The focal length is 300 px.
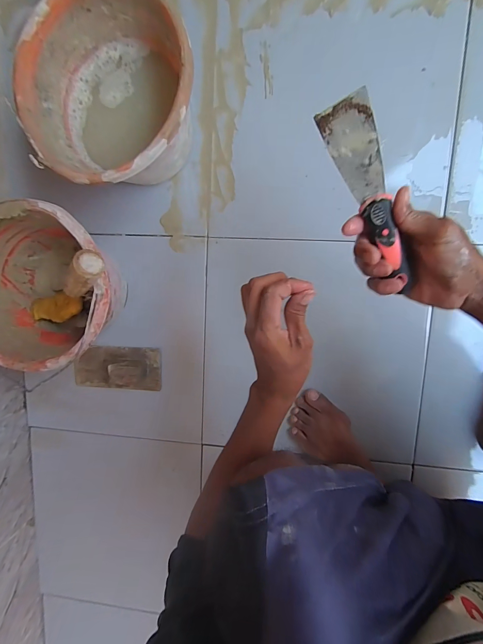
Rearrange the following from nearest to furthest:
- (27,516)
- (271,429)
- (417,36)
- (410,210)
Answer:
(410,210) < (271,429) < (417,36) < (27,516)

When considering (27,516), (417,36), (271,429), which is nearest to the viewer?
(271,429)

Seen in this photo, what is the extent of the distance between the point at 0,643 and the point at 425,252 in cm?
100.1

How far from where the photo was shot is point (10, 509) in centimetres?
60.7

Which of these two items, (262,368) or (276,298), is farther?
(262,368)

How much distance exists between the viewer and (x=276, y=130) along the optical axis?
1.692 ft

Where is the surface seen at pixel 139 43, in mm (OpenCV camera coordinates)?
(-148, -406, 443)

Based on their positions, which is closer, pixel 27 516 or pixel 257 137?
pixel 257 137

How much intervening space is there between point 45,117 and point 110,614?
1.084 metres

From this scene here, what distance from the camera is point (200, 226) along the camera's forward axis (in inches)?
21.54

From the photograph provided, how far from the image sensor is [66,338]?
54.9 centimetres

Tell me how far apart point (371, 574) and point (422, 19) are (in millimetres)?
713

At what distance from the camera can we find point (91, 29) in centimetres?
41.9

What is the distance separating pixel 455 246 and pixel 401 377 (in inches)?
14.00

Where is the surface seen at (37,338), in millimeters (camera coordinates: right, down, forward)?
(-345, 28, 515)

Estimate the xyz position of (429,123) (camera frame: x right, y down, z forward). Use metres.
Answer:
(0.304, -0.322, 0.494)

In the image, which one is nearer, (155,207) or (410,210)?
(410,210)

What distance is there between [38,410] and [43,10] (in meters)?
0.665

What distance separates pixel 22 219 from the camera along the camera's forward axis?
44.2 cm

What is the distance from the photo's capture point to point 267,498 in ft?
0.595

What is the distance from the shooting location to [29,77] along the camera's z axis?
40.1cm

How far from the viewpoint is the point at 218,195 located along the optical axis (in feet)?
1.765

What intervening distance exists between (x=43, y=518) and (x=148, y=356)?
0.466m
